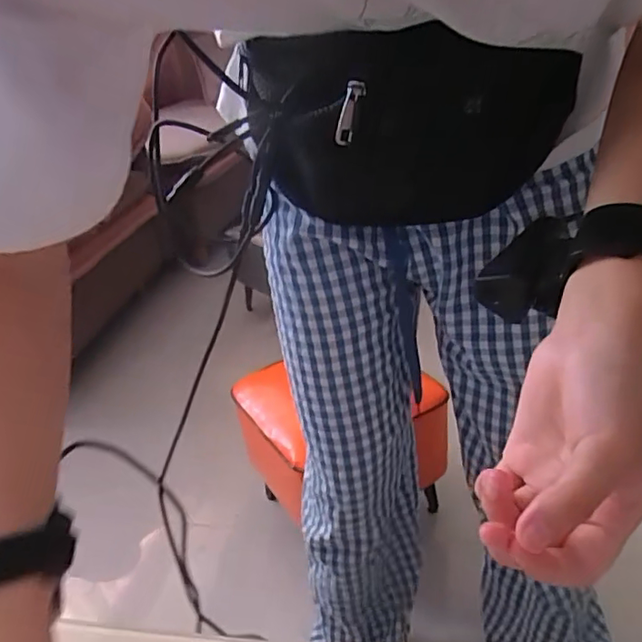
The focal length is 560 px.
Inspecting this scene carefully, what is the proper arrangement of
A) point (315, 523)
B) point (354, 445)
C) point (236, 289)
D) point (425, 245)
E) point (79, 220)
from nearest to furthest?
point (79, 220)
point (425, 245)
point (354, 445)
point (315, 523)
point (236, 289)

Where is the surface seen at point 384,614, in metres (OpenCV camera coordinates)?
(0.080, 0.373, 0.709)

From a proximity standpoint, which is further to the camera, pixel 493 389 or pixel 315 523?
pixel 315 523

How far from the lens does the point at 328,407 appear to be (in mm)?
522

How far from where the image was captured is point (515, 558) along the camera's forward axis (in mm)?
225

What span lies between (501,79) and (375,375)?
0.268 m

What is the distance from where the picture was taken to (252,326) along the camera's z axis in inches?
71.99

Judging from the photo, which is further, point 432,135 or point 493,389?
point 493,389

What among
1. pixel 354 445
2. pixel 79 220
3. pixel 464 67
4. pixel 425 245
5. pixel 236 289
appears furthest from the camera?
pixel 236 289

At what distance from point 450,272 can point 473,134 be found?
0.396ft

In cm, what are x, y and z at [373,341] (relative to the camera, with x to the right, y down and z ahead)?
(4.8, 1.9, 50.7)

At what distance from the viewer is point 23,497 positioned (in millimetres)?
282

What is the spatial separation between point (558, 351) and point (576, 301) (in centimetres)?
3.0

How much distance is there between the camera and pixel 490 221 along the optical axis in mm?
462

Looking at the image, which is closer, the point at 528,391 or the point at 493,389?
the point at 528,391

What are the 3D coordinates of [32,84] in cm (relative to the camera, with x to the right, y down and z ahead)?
(-10.8, -8.9, 20.8)

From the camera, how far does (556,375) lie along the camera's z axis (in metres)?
0.258

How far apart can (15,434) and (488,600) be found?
0.664 metres

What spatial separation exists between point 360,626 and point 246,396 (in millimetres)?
414

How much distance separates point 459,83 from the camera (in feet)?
1.203

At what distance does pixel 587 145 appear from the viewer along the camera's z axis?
43.1 centimetres

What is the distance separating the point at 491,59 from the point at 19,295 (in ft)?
1.041

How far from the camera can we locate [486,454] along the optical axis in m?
0.569
